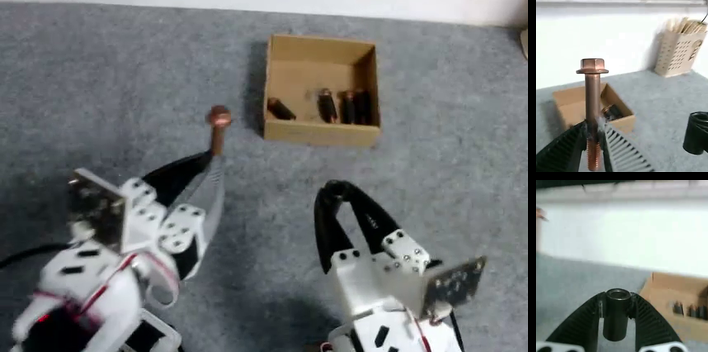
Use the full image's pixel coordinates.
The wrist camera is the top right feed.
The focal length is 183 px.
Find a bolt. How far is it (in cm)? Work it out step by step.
Position in the image: (592, 97)
Opposite edges: (592, 58), (592, 170)
Size in pixels = 170 − 58 = 112 px
Real size ≈ 8.0 cm
Distance from the camera = focal length × real size ÷ size in pixels = 183 × 8.0 ÷ 112 = 13.1 cm
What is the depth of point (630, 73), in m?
0.67
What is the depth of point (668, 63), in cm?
62.3
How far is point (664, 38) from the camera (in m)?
0.61
